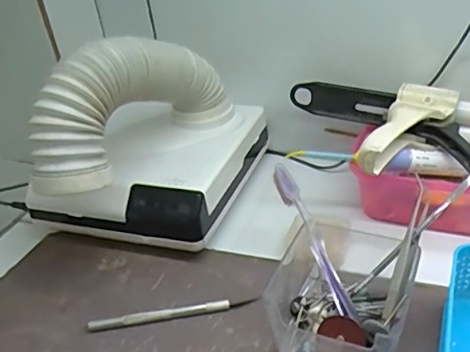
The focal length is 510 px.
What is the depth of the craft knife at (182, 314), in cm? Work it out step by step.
Edges: (86, 327), (258, 299)
Real size across the line of sight ~ 14.4 cm
Size in pixels = sqrt((258 - 86)**2 + (327 - 299)**2) = 174 px
Depth = focal length * real size / size in pixels = 510 * 14.4 / 174 = 42.2 cm
